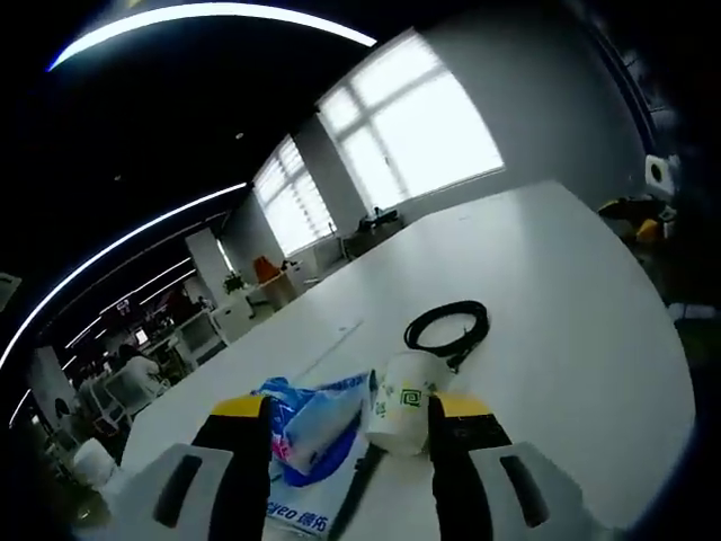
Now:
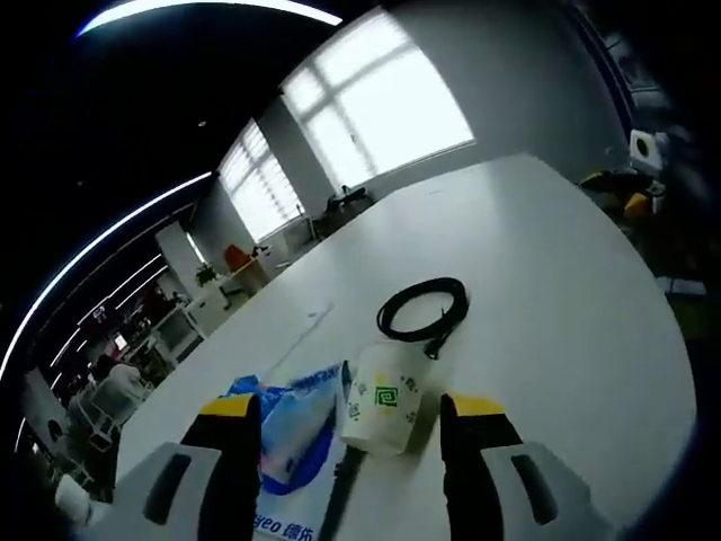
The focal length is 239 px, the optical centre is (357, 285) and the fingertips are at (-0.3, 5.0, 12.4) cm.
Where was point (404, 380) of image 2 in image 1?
[427, 384]
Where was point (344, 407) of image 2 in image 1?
[370, 409]
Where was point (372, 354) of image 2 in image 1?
[399, 362]
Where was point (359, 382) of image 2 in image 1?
[387, 385]
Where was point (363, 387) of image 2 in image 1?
[390, 389]
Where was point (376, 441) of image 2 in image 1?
[400, 436]
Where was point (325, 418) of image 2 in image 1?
[350, 419]
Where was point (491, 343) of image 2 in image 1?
[507, 360]
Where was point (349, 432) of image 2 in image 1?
[375, 428]
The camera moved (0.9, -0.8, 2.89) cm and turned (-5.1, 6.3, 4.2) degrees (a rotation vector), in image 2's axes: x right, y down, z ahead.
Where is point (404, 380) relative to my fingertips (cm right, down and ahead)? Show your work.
In image 1: (427, 384)
Lens distortion: too large to triangulate
Estimated depth ≈ 17.3 cm
Right of the camera ≈ 3.7 cm
Down from the camera ≈ 7.4 cm
Offset = (right, down, depth) - fingertips = (3.7, 7.4, 17.3) - (-0.3, 5.0, 12.4) = (4.0, 2.4, 4.9) cm
Would closing now pinch that exact spot? no
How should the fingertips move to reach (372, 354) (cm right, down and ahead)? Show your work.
In image 1: (399, 362)
Lens distortion: too large to triangulate
Estimated depth ≈ 19.5 cm
Right of the camera ≈ 1.3 cm
Down from the camera ≈ 5.8 cm
Offset = (right, down, depth) - fingertips = (1.3, 5.8, 19.5) - (-0.3, 5.0, 12.4) = (1.6, 0.8, 7.1) cm
Would closing now pinch that exact spot? no
